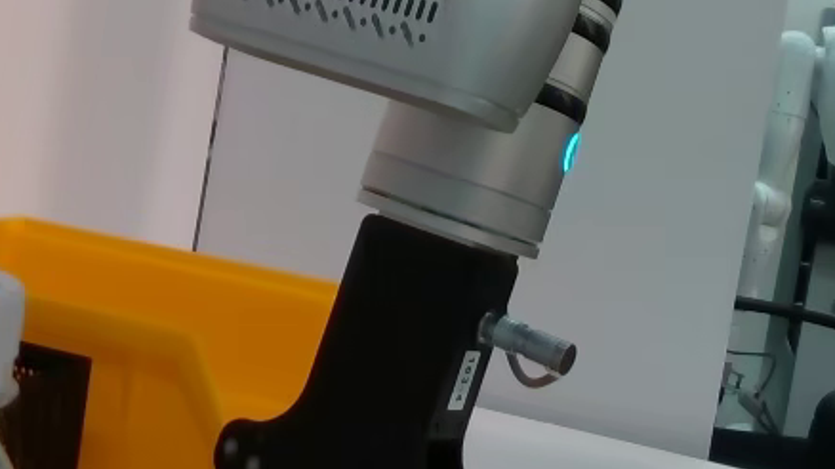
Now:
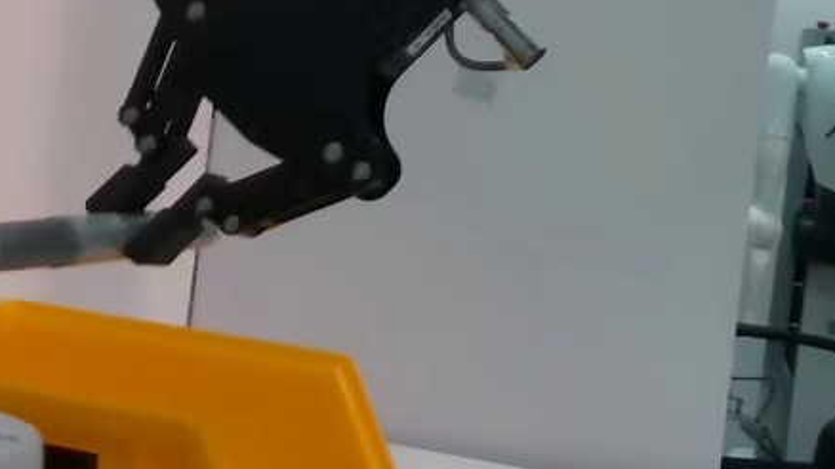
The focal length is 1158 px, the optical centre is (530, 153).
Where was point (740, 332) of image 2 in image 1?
[742, 306]
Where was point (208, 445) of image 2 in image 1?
[202, 355]
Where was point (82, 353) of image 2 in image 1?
[84, 271]
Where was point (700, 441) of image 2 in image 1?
[695, 398]
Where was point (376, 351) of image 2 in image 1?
hidden
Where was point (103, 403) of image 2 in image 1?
[100, 310]
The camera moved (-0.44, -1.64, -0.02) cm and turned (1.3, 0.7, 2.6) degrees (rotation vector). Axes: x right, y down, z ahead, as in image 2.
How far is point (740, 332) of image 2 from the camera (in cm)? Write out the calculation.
In image 1: (742, 306)
Lens distortion: small
With the camera's turn undone = (742, 306) rotated by (-1.3, -0.7, -2.6) degrees = (735, 323)
Disparity in y = 323 - 332 = -9 px, too small to triangulate
Depth ≈ 195.6 cm
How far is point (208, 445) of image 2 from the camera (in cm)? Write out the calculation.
In image 1: (202, 355)
Lens distortion: small
With the camera's turn undone = (202, 355) rotated by (-1.3, -0.7, -2.6) degrees = (195, 398)
Disparity in y = 398 - 445 = -47 px
Pixels from centre = 398 - 153 = 245 px
Depth = (focal length * move down - pixels from centre * move ahead) / disparity = (1158 * (-1.64) - 245 * (-0.02)) / (-47) = (-1899.12 - (-4.9)) / (-47) = -1894.22 / (-47) = 40.3 cm
